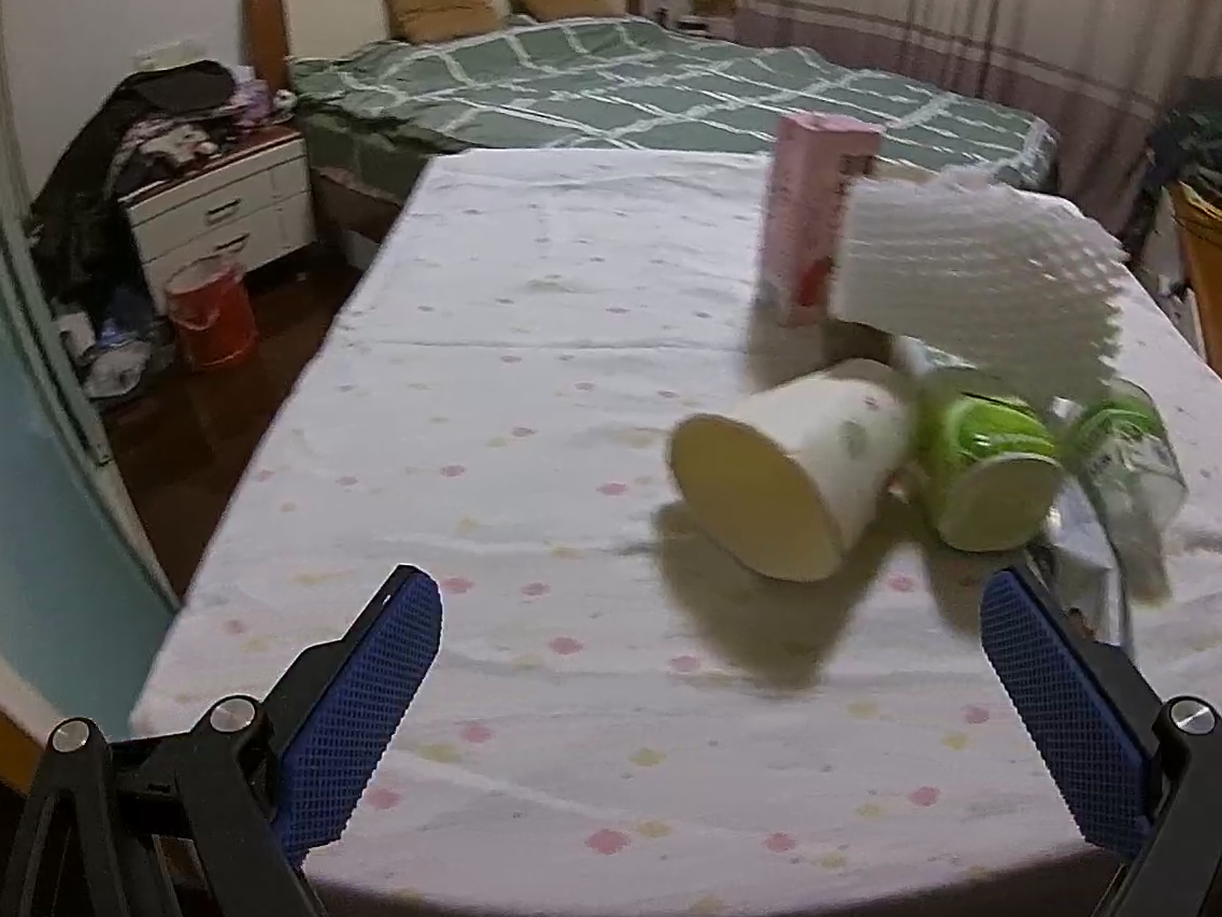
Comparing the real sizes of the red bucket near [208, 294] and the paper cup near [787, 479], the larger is the red bucket.
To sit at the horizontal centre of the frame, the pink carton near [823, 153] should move left.
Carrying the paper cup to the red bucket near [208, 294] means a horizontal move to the left in the frame.
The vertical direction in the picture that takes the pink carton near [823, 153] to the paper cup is down.
